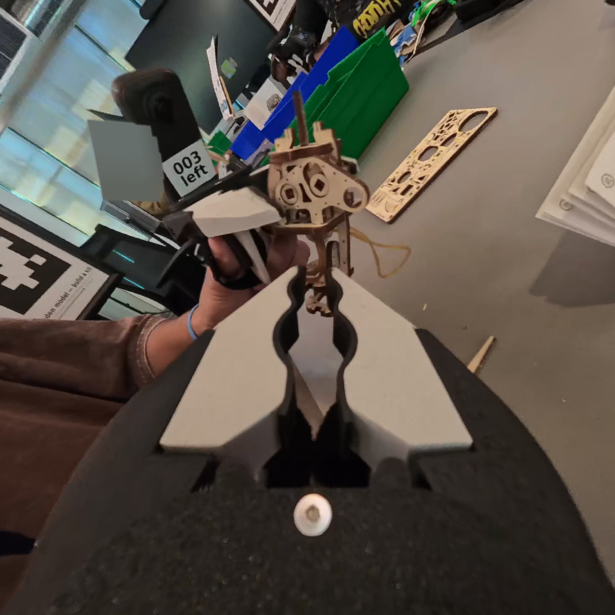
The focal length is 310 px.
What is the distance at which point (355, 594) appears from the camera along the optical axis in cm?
4.2

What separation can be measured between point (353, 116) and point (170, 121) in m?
0.404

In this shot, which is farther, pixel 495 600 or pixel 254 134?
pixel 254 134

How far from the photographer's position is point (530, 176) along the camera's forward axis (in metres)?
0.254

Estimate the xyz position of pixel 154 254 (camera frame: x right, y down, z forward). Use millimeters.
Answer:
(-770, -276, 1594)

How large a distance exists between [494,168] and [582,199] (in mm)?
181

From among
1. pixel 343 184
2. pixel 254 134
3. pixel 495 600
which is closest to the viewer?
pixel 495 600

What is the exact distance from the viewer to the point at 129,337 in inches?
15.97

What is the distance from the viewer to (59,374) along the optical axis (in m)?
0.377

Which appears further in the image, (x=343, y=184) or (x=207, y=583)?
(x=343, y=184)

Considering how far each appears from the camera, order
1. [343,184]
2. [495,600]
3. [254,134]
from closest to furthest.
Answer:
[495,600], [343,184], [254,134]

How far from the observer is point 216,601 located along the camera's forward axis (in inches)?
1.67

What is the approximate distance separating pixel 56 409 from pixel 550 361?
464 mm

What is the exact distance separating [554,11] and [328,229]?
47.8cm

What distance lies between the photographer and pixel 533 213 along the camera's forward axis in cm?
23.5

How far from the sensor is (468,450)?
0.062m

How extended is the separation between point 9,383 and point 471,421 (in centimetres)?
44.8

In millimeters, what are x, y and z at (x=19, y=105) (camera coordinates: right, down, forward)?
(-3617, -2570, 3999)

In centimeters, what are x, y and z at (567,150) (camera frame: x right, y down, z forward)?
(21.1, -12.8, 24.0)

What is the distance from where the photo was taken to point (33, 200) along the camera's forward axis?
14.356ft

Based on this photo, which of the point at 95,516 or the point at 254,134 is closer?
the point at 95,516

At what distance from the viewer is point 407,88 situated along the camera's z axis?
0.554 metres

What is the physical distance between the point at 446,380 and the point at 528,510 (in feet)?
0.098
